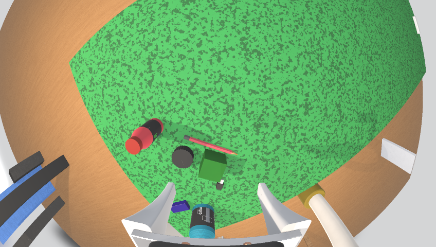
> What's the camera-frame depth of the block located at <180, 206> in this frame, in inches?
16.2 in, roughly.
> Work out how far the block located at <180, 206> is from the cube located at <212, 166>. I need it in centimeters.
roughly 19.7 cm
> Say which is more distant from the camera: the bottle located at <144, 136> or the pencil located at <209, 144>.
The pencil is further.
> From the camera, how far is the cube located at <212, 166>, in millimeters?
I'd estimate 337 mm.
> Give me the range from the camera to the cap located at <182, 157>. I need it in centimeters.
The cap located at <182, 157> sits about 36.0 cm away.
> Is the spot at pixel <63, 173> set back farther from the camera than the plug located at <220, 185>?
Yes.
